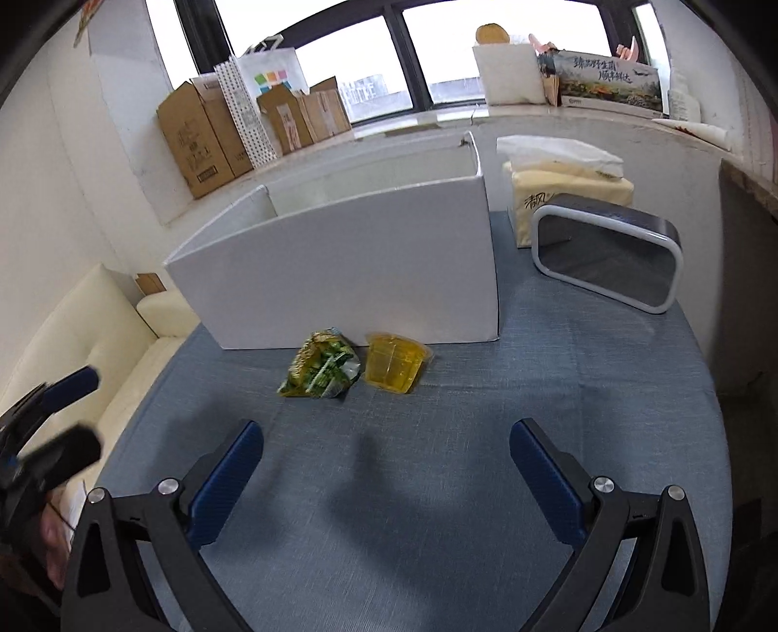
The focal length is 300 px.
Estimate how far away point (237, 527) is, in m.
0.15
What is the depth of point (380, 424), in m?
0.18
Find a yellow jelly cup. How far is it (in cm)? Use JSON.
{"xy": [394, 362], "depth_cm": 18.6}
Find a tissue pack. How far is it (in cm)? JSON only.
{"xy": [569, 180], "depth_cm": 21.2}
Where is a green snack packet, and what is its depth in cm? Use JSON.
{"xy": [321, 366], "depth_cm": 20.4}
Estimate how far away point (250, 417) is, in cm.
21.8
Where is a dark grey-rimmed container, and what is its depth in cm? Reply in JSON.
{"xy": [608, 252], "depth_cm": 17.7}
